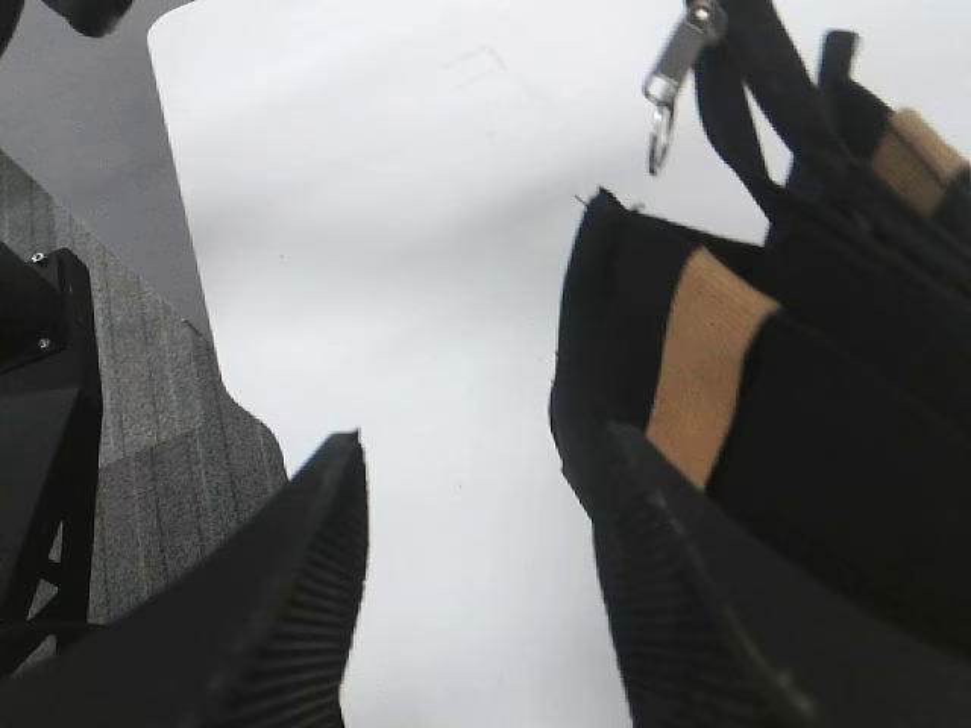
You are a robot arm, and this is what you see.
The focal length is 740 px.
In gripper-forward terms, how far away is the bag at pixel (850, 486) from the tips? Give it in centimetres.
I'd say 6.7 centimetres.

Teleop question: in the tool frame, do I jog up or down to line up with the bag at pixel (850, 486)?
It's down.

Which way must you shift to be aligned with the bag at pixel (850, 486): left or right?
From what I can see, right.

